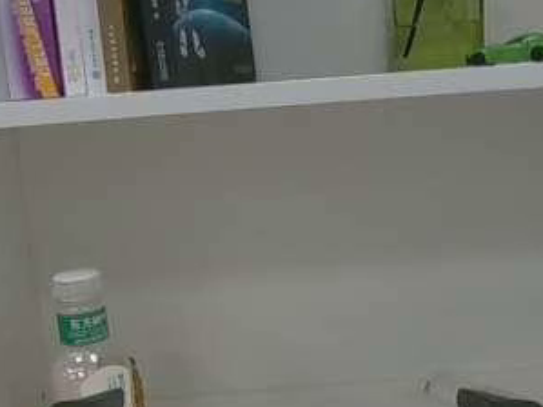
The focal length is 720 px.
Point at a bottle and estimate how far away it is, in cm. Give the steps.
Position in the image: (436, 9)
Endpoints: (391, 9), (483, 9)
Size in the image = 483 - 391 = 92 px
Actual size ≈ 9.0 cm
Depth = focal length · actual size / size in the image = 720 · 9.0 / 92 = 70.4 cm
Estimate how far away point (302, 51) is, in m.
0.742
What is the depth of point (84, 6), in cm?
55.1
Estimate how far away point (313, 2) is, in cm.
73.3
